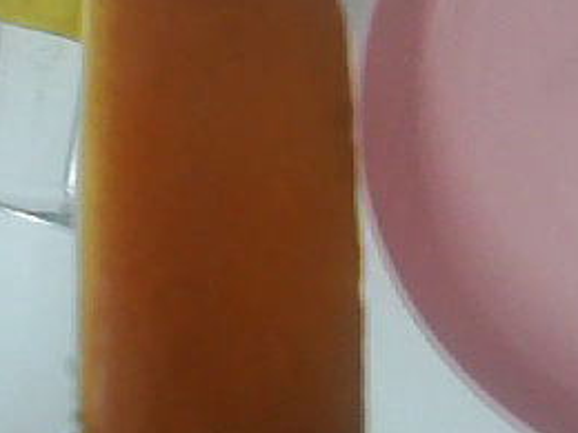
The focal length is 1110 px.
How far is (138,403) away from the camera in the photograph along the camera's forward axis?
2.87 inches

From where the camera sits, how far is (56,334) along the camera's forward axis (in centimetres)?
47.9

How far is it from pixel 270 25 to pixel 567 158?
25.6cm

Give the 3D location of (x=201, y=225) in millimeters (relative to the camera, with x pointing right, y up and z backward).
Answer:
(-6, -1, -74)

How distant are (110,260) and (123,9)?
0.059ft

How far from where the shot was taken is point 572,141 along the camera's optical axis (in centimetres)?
32.2

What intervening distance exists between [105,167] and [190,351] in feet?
0.045

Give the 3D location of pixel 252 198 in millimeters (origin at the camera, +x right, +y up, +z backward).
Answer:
(-2, 1, -75)

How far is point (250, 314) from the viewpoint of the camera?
7.5 cm

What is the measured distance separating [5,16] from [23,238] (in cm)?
10.8

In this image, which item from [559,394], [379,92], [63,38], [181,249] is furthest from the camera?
[63,38]

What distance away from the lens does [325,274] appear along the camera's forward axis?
77 mm

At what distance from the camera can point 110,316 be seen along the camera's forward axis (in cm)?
7.3

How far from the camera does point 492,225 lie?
0.329 meters

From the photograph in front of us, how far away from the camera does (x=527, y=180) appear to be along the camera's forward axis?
1.073ft

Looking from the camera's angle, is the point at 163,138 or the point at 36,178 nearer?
the point at 163,138

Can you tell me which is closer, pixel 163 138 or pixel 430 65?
pixel 163 138

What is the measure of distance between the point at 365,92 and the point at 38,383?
228mm

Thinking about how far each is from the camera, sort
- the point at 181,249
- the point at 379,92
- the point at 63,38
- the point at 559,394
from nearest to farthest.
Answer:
1. the point at 181,249
2. the point at 559,394
3. the point at 379,92
4. the point at 63,38

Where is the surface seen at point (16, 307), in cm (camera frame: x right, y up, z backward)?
(-12.5, -4.2, -50.0)

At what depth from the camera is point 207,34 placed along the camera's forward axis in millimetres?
77

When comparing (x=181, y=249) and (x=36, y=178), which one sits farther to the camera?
(x=36, y=178)
